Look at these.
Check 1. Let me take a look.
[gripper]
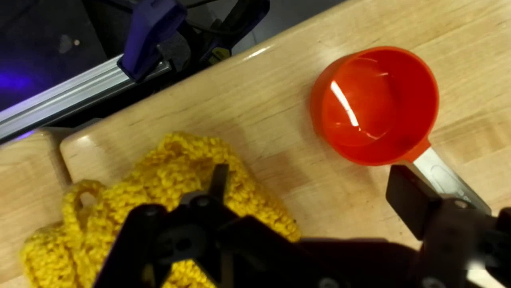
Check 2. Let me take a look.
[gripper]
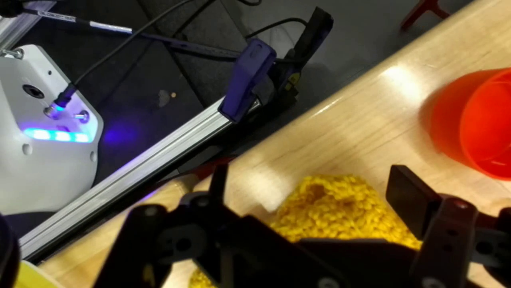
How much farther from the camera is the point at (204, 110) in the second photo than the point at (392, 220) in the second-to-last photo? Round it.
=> 6 in
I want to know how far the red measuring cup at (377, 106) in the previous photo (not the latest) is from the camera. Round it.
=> about 7 in
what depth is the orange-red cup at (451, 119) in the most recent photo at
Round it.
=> about 7 in
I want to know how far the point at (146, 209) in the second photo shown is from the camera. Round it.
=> about 4 in
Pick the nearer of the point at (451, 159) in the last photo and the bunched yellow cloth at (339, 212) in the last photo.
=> the bunched yellow cloth at (339, 212) in the last photo
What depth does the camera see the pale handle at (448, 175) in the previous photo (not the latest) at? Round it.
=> about 7 in
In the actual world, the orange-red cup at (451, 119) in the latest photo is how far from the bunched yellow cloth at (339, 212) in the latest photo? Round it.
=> about 3 in
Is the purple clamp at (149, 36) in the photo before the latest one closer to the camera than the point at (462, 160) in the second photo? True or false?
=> false
